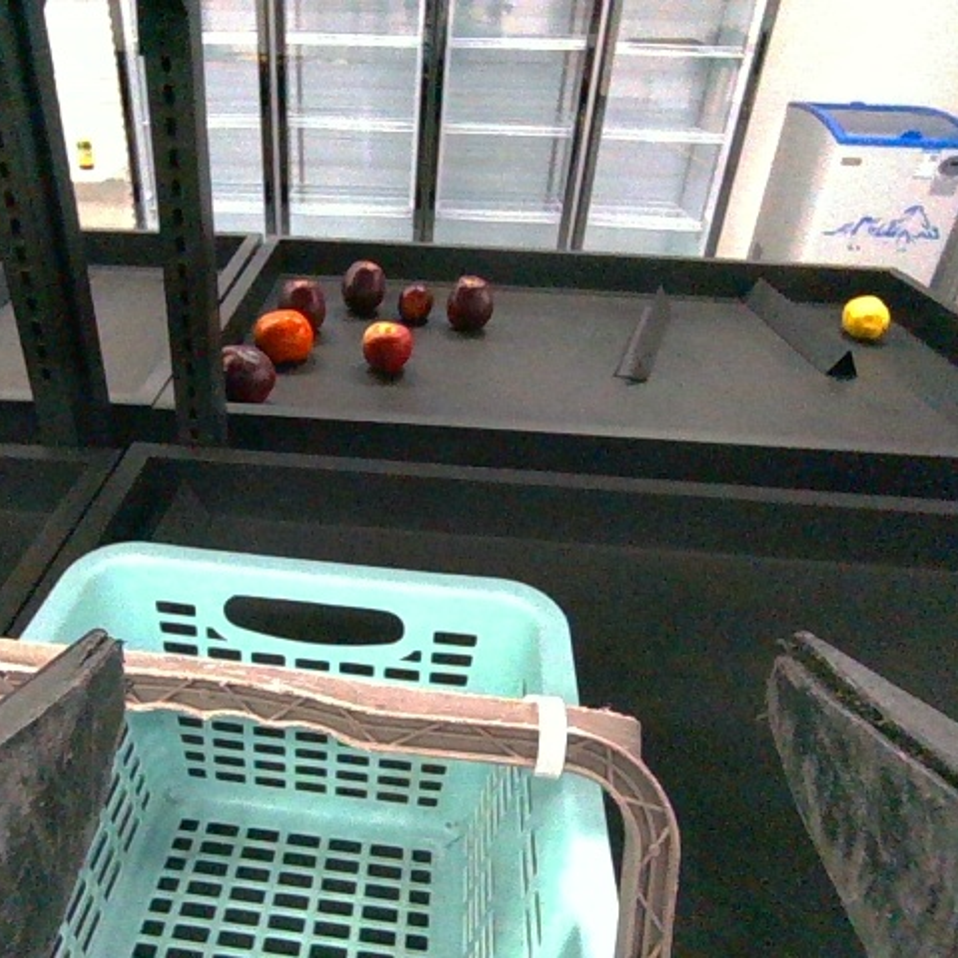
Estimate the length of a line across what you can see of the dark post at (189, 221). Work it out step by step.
Physical size ≈ 4.6 cm
Edge pixels: (161, 223), (212, 220)
Size in the image = sqrt((212 - 161)^2 + (223 - 220)^2) = 51 px
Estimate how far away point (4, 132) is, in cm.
68.0
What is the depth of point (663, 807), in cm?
23.9
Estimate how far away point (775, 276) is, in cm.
153.9
